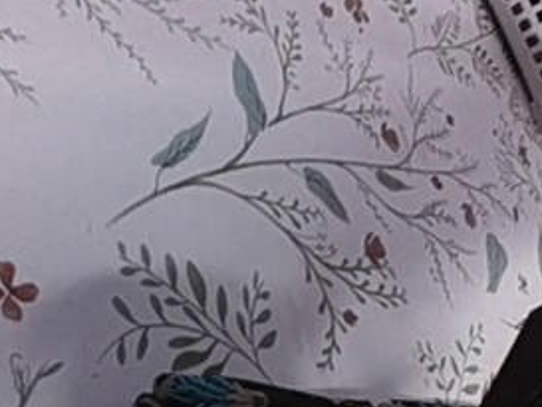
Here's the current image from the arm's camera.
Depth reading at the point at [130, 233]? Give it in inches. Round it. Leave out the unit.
6
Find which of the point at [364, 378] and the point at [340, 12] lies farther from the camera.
point at [340, 12]
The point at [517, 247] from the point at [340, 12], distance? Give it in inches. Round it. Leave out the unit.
5
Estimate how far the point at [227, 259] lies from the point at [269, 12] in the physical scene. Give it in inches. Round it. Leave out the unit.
4
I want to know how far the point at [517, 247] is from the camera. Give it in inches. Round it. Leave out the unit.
12
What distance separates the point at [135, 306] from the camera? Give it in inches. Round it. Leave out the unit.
6
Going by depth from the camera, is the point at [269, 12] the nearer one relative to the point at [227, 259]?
Nope
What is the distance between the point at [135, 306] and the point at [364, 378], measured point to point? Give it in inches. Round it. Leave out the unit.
3
